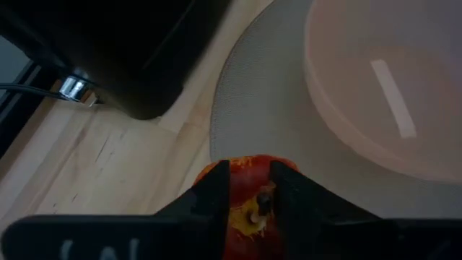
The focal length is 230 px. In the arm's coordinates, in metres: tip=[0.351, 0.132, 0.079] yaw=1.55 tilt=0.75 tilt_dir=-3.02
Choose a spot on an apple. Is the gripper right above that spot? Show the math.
Apple: at (248, 202)
Where the gripper would land: (254, 172)
Gap right in the image ≈ -0.002 m
Gap up in the image ≈ -0.014 m
Image right, in the arm's axes = (cos(yaw), sin(yaw)) = (cos(1.55), sin(1.55)) = (0.021, 1.000)
Image up, in the arm's axes = (-sin(yaw), cos(yaw)) = (-1.000, 0.021)
Move = gap right * image right + gap up * image up = -0.002 * (0.021, 1.000) + (-0.014) * (-1.000, 0.021) = (0.014, -0.002) m
Target = tip + move = (0.351, 0.132) + (0.014, -0.002) = (0.365, 0.130) m
Length of the move = sqrt(0.014^2 + (-0.002)^2) = 0.014 m
Lined up (within 0.02 m)? 0.014 < 0.02, so yes
